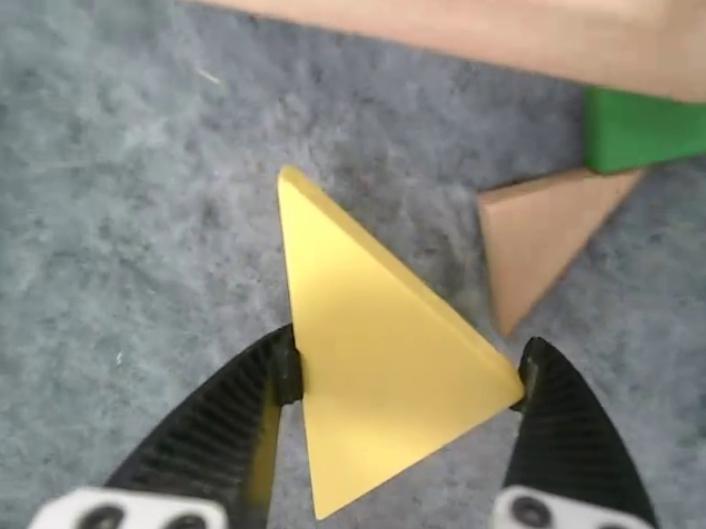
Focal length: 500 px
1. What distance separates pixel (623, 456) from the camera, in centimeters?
8.6 centimeters
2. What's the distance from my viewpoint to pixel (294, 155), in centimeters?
11.2 centimeters
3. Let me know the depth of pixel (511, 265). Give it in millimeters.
117 millimeters
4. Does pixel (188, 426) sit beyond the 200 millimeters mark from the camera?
No
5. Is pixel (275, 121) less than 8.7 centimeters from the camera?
No
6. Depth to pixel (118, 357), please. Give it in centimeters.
13.9 centimeters
